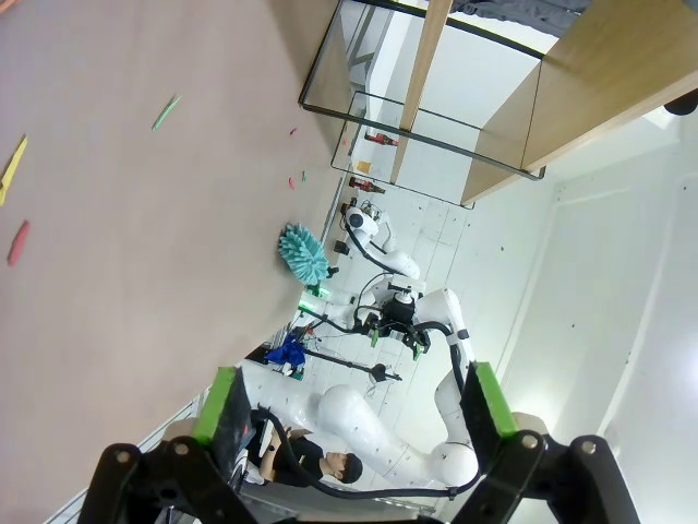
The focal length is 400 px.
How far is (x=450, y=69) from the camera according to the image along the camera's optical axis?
6.557ft

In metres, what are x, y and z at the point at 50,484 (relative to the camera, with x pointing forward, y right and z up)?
(0.191, -0.210, -0.152)

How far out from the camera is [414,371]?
113.09 inches

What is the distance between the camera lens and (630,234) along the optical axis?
1.895 meters

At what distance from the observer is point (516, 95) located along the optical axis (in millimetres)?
620

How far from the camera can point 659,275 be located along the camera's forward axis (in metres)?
1.571

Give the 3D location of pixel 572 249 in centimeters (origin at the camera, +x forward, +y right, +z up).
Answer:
(250.7, 158.4, 13.0)

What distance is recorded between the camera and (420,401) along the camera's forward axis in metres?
2.892

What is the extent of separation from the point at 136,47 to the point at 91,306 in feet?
0.535

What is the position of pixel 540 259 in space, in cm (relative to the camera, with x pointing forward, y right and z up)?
(292.1, 153.3, 6.8)

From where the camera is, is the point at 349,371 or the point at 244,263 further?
the point at 349,371

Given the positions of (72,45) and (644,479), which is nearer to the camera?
(72,45)

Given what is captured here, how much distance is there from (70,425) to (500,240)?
306.2cm

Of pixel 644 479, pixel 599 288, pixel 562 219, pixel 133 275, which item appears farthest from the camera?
pixel 562 219

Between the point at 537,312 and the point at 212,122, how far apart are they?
290.1 centimetres

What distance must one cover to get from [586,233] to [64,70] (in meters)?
2.862

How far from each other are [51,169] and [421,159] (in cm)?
295.6

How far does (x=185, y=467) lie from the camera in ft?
0.279

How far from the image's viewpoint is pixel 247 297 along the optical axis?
585 millimetres

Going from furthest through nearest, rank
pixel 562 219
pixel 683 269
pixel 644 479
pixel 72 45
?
pixel 562 219 → pixel 683 269 → pixel 644 479 → pixel 72 45

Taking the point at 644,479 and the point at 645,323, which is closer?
the point at 644,479

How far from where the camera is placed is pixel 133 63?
183 mm

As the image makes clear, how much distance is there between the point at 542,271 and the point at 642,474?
73.30 inches
